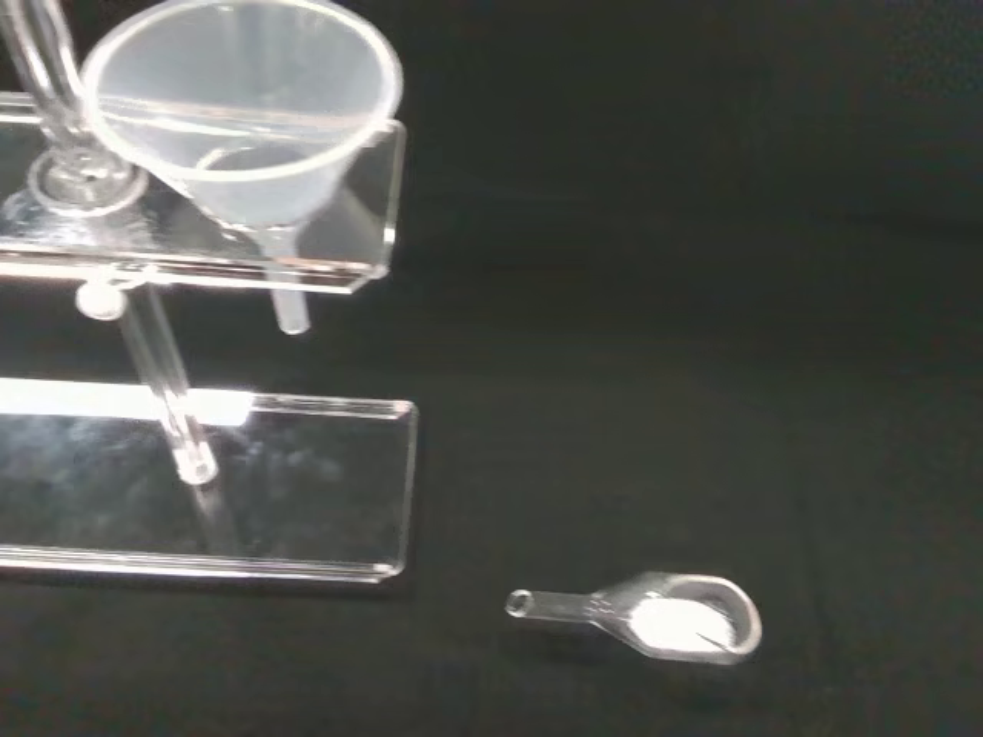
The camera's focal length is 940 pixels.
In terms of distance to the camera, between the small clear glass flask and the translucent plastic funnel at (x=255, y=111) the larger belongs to the small clear glass flask.
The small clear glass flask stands 2.1cm high.
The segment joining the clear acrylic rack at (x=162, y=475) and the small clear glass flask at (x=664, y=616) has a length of 24.1cm.
